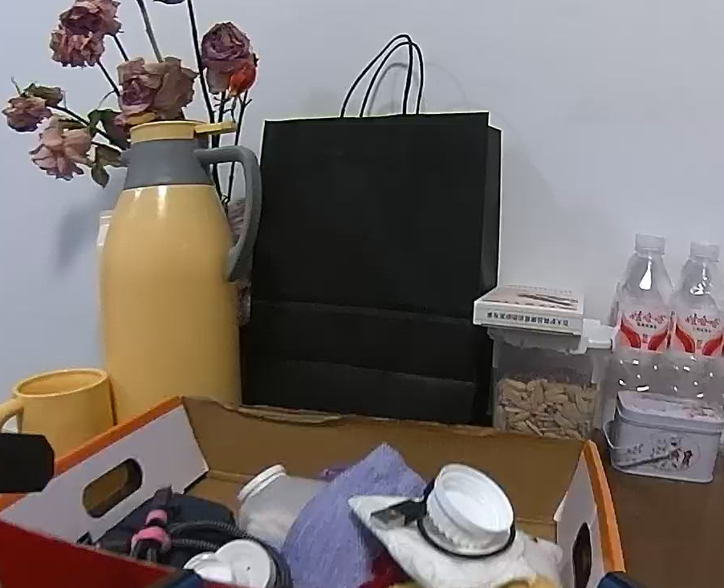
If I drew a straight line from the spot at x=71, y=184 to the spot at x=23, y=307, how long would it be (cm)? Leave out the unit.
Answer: 24.6
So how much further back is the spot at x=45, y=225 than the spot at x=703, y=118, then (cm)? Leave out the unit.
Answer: 34.0
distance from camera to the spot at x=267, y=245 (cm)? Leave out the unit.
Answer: 65.2
